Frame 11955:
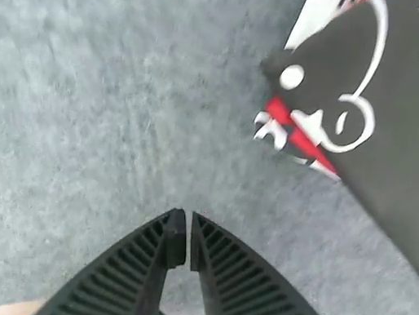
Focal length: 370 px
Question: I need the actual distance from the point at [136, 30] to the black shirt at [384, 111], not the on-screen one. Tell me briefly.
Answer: Roughly 149 mm.

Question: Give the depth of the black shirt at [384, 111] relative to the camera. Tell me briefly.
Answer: Estimated at 184 mm.

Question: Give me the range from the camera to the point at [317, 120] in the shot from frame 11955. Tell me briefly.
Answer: Roughly 186 mm from the viewpoint.

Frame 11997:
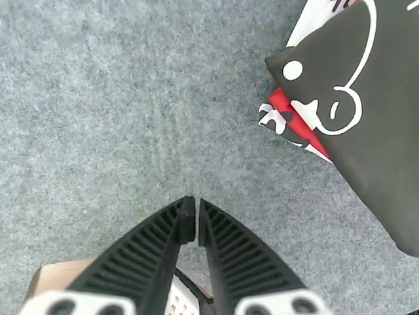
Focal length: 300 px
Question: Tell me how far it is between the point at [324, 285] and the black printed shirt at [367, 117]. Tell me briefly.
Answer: About 173 mm apart.

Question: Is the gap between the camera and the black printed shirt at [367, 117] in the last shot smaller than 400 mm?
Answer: Yes.

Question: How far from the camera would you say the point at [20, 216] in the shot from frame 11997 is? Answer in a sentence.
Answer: It's roughly 246 mm from the lens.

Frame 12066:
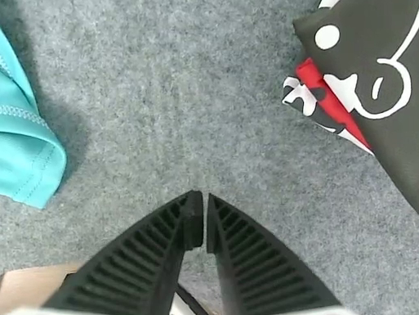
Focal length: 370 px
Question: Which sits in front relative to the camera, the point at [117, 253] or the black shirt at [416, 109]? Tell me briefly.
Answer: Closer: the point at [117, 253]

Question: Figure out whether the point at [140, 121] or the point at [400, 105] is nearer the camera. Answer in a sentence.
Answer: The point at [400, 105] is nearer the lens.

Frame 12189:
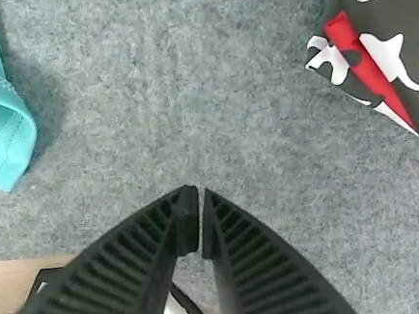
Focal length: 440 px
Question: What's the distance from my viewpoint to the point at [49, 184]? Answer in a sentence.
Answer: Its depth is about 243 mm.

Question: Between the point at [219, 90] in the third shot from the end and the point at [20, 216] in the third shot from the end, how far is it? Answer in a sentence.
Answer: That's roughly 193 mm.

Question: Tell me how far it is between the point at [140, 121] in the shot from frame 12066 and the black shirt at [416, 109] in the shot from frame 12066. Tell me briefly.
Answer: 155 mm or so.

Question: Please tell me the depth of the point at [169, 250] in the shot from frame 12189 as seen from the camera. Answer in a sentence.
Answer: Its depth is about 115 mm.

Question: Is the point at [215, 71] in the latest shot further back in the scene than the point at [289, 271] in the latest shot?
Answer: Yes.

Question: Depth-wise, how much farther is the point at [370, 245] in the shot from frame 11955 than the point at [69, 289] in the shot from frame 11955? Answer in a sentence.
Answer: The point at [370, 245] in the shot from frame 11955 is 183 mm farther back.

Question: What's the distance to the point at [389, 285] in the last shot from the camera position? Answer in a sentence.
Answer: It's roughly 268 mm from the lens.

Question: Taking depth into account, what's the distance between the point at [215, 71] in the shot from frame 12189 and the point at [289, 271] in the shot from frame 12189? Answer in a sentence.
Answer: That's roughly 144 mm.

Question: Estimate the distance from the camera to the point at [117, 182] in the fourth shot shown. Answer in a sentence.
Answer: It's 243 mm away.

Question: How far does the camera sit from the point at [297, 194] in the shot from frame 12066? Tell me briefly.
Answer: Maybe 253 mm.

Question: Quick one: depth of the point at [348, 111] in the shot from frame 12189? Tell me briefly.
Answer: Somewhere near 233 mm.

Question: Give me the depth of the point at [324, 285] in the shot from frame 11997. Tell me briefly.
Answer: Around 273 mm.

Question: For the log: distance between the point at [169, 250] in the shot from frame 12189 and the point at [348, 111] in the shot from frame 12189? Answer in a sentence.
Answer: I get 153 mm.

